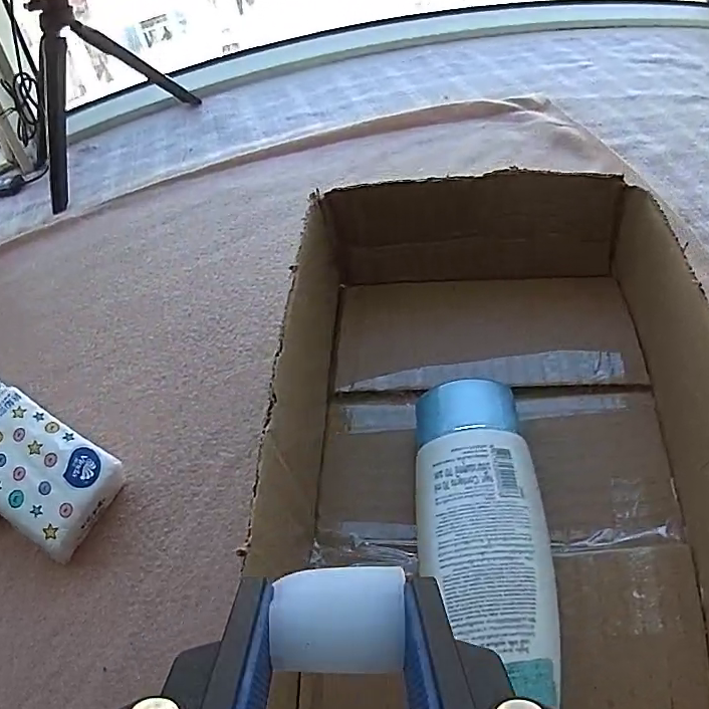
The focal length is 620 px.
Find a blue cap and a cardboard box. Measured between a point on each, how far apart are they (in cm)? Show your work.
Blue cap: pixel (463, 404), depth ≈ 24.5 cm
Cardboard box: pixel (552, 285), depth ≈ 31.4 cm
Offset across the image ≈ 9.5 cm
Depth offset = 31.4 - 24.5 = 6.9 cm
Straight-line distance = √(offset across the image² + depth offset²) = √(9.5² + 6.9²) = 11.7 cm
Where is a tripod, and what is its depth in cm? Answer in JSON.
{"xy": [56, 14], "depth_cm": 40.2}
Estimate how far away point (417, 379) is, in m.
0.292
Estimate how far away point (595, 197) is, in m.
0.278
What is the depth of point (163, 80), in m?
0.518
